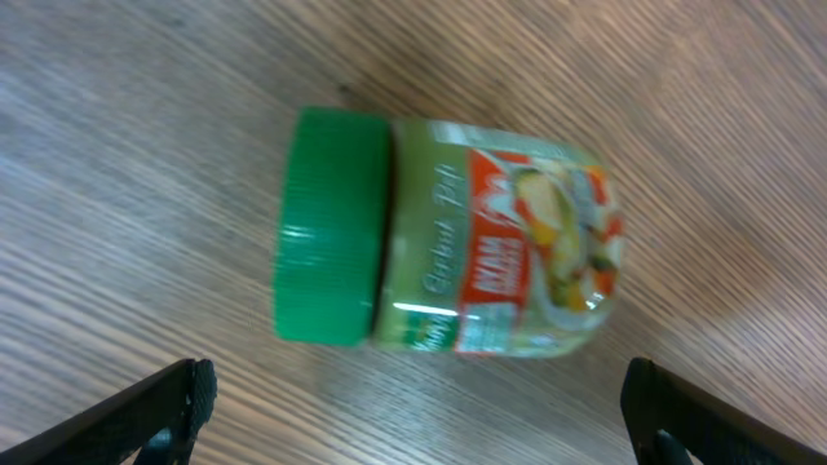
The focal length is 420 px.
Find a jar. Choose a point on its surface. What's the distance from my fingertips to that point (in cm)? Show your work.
Where the fingertips would meet: pixel (409, 381), depth ≈ 9.5 cm
Jar: pixel (452, 225), depth ≈ 9.3 cm
Forward = object depth - fingertip depth = 9.3 - 9.5 = -0.2 cm
Right of the fingertips ≈ 0.9 cm
Down from the fingertips ≈ -3.5 cm
Distance = √(forward² + right² + down²) = √((-0.2)² + 0.9² + (-3.5)²) = 3.6 cm
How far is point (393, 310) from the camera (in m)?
0.10
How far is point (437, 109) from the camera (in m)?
0.15
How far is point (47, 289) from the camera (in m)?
0.16
